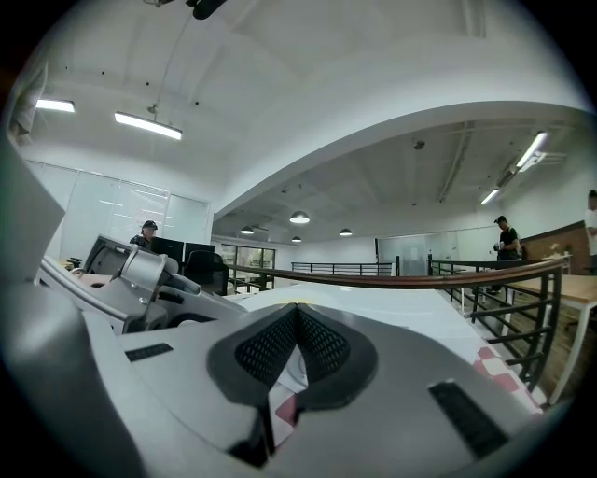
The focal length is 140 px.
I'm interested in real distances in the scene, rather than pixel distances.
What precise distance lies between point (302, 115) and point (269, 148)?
2.290 feet

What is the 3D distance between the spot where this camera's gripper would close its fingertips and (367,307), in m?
0.211

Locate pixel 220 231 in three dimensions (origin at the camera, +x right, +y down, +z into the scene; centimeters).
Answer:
(-306.9, -28.9, 508.0)

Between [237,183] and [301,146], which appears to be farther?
[237,183]

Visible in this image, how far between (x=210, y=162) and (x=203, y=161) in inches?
6.74

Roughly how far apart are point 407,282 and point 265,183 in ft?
6.288

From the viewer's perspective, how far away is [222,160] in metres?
3.178

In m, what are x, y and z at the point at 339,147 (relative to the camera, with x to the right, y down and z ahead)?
(0.376, -0.858, 1.178)

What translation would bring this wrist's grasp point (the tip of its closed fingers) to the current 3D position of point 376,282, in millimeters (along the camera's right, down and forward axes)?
(479, 216, 676)

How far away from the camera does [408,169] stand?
2.836 meters

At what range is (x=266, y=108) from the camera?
6.702 ft

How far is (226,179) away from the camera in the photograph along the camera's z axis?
120.99 inches

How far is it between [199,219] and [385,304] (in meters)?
3.608

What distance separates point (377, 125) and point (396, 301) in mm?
1283

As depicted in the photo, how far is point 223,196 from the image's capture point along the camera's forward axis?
2.957 meters

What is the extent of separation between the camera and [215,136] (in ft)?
8.282

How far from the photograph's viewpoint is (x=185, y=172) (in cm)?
258.1

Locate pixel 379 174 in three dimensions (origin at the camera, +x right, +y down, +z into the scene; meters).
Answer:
(2.100, -1.696, 3.242)

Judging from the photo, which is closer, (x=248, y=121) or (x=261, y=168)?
(x=261, y=168)

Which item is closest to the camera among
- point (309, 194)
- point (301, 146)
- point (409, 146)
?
point (301, 146)

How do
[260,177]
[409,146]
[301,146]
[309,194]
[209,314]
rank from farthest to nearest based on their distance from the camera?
[309,194]
[409,146]
[260,177]
[301,146]
[209,314]

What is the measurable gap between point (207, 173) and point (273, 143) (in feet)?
7.142

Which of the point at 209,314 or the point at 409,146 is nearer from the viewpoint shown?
the point at 209,314

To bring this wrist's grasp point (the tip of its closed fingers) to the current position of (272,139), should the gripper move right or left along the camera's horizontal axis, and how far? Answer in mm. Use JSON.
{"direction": "left", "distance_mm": 404}

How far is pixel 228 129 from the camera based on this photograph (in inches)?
94.75

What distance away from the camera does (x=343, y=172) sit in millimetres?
3327

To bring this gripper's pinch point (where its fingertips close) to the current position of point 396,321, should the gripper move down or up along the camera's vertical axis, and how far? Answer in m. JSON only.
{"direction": "down", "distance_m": 0.068}
